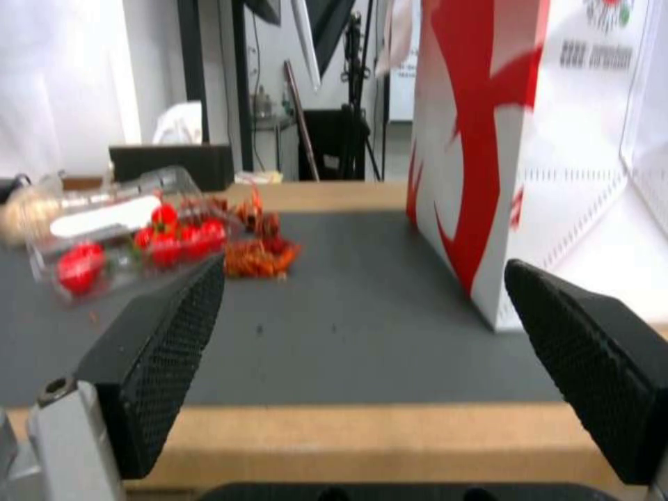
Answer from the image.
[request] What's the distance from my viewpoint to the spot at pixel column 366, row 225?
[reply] Approximately 52.4 centimetres.
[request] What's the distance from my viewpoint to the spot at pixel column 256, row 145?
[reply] Approximately 177.8 centimetres.
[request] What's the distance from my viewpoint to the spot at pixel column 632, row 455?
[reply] Approximately 7.3 centimetres.
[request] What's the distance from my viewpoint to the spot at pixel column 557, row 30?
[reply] Approximately 22.5 centimetres.
